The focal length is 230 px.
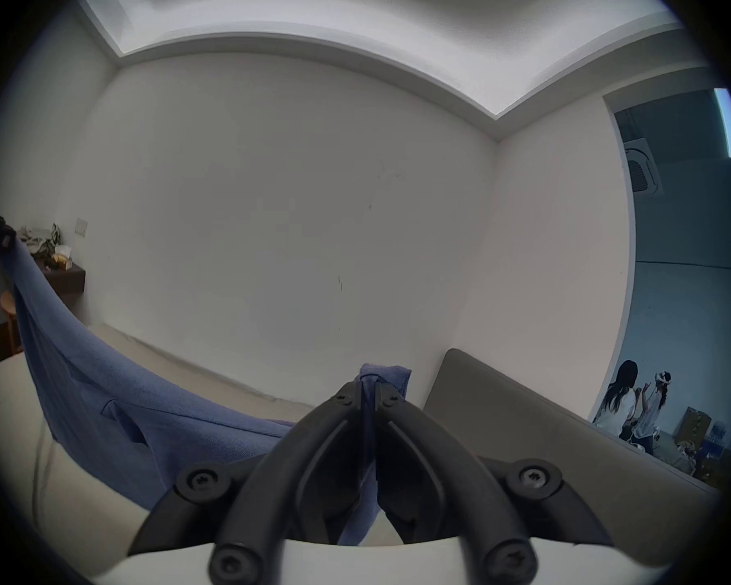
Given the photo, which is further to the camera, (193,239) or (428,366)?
(428,366)

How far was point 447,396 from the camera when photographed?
109.1cm

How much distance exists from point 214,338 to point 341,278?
704mm

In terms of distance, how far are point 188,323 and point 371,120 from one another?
1.424m

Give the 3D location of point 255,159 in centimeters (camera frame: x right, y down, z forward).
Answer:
(-54.5, -65.1, 93.3)

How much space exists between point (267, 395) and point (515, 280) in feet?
4.408

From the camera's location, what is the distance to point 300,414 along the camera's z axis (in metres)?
0.985

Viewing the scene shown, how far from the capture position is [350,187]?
3.379 feet

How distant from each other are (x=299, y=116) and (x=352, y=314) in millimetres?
1068

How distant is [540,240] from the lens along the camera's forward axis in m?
0.847

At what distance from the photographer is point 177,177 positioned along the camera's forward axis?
33.65 inches

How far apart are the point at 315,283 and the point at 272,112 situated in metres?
0.957

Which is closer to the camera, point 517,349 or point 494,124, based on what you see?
point 517,349

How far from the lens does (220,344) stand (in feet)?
3.213

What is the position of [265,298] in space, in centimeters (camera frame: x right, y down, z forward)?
(-46.1, 2.7, 100.4)

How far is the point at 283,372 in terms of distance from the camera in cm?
104.8

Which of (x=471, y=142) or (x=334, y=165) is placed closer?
(x=334, y=165)

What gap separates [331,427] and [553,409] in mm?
831

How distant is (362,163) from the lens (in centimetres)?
102.9

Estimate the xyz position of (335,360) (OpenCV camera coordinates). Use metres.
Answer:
(-0.144, 0.330, 1.089)

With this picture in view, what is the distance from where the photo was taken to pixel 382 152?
1.042 meters
